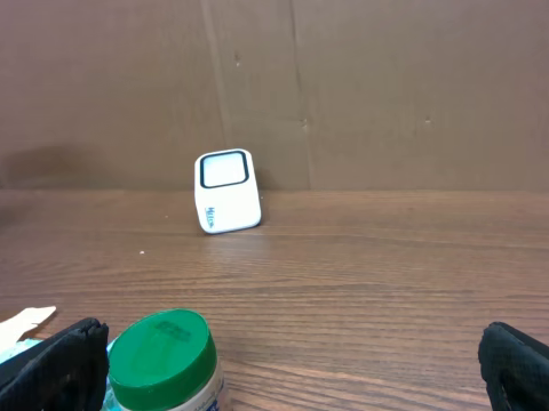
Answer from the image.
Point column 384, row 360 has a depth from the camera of 12.0 inches.
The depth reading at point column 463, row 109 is 20.4 inches.
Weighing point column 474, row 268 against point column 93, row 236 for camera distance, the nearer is point column 474, row 268.
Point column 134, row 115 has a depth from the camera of 28.2 inches.
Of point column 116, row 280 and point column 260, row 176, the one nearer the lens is point column 116, row 280.
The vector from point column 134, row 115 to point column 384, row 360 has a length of 24.4 inches.
